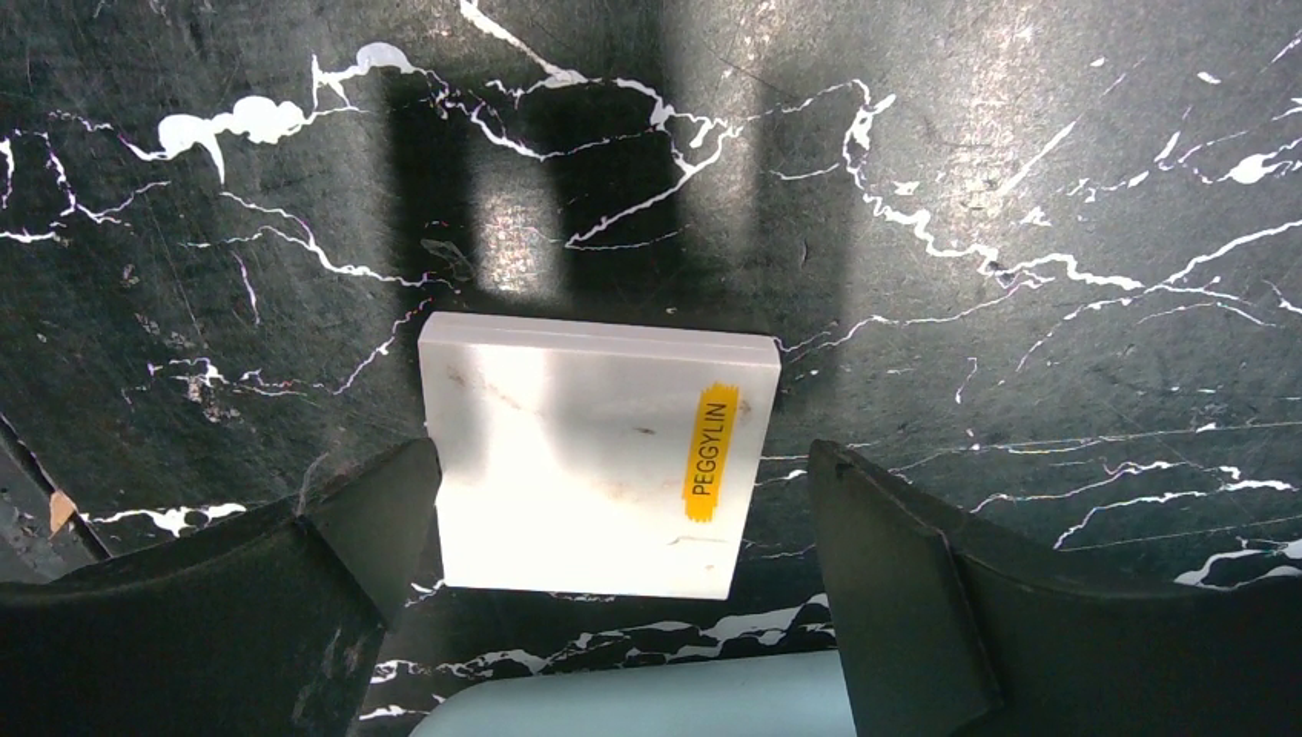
<question>As the camera sees it, how much left or right, up or down, and forward or back does the yellow label at column 720, row 398 need to travel to get to the white box at column 585, row 413?</question>
<answer>Left by 0.029 metres, down by 0.003 metres and forward by 0.002 metres.</answer>
<question>Is a finger opening of 0.04 metres too small for the white box at column 585, row 413?</question>
<answer>Yes.</answer>
